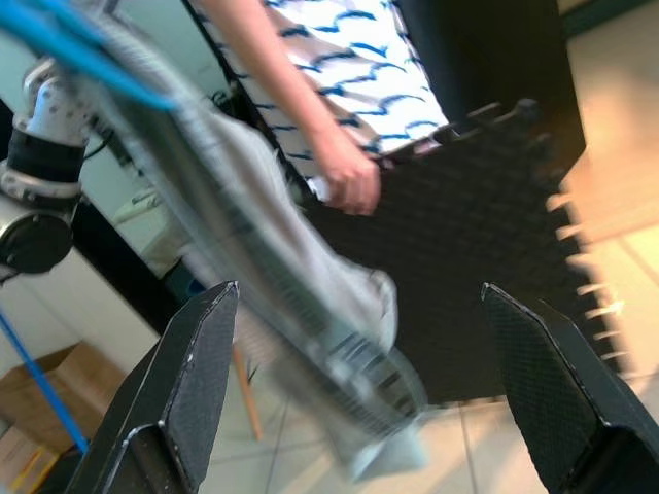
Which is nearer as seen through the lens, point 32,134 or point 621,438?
point 621,438

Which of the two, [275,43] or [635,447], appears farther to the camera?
[275,43]

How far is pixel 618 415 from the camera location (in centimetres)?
6.5

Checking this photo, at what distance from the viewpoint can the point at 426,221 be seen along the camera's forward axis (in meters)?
0.611

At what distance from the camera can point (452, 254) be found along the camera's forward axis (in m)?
0.630

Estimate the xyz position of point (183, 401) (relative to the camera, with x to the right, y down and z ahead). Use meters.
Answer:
(-0.024, 0.028, 0.070)

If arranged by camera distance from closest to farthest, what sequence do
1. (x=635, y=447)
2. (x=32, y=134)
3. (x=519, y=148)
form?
(x=635, y=447), (x=32, y=134), (x=519, y=148)

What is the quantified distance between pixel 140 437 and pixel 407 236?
589 mm

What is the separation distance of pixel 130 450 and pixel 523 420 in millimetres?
78

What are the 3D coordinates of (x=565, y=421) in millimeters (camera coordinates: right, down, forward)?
(42, 32, 73)

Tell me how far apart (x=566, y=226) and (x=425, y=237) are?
7.51 inches

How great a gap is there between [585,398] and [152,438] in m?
0.071

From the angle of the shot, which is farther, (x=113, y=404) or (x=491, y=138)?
(x=491, y=138)

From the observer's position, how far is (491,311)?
0.106 m

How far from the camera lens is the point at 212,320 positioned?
0.295 ft

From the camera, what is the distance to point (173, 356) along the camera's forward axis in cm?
7.8

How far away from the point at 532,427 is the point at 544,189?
20.87 inches

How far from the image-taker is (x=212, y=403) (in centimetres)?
7.9

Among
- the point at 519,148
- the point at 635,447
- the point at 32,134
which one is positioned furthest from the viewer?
the point at 519,148

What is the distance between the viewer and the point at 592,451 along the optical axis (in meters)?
0.067

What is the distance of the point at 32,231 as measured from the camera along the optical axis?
35.6 centimetres

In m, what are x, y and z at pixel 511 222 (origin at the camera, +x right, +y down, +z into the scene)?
(0.258, -0.024, 0.578)

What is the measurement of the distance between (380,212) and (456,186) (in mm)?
119
